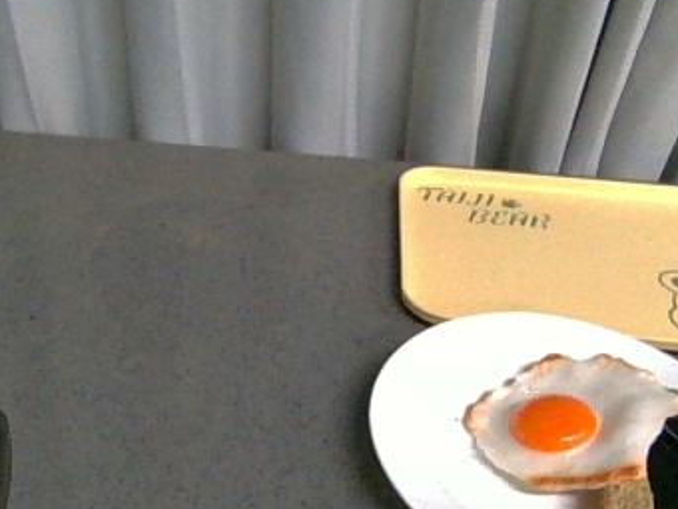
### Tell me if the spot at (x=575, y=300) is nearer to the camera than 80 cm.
yep

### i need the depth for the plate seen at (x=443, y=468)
Somewhere near 42.0 cm.

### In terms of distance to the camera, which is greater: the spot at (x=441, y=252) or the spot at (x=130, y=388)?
It's the spot at (x=441, y=252).

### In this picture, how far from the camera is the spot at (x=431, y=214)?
Maybe 67.3 cm.

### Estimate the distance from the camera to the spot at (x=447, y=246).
The spot at (x=447, y=246) sits about 62.8 cm away.

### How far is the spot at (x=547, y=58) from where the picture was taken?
The camera is 71.4 cm from the spot at (x=547, y=58).

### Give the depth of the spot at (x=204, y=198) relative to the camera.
Close to 67.3 cm.

